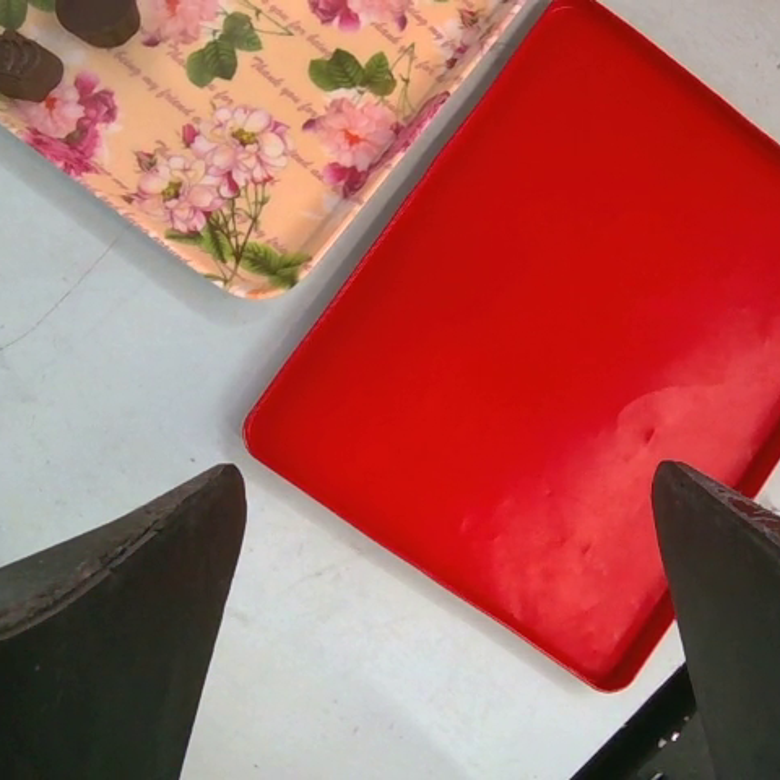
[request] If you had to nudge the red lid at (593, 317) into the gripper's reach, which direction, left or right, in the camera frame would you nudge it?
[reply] left
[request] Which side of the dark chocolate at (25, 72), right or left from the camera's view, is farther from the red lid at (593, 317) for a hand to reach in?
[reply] left
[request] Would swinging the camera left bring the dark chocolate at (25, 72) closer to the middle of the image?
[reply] yes
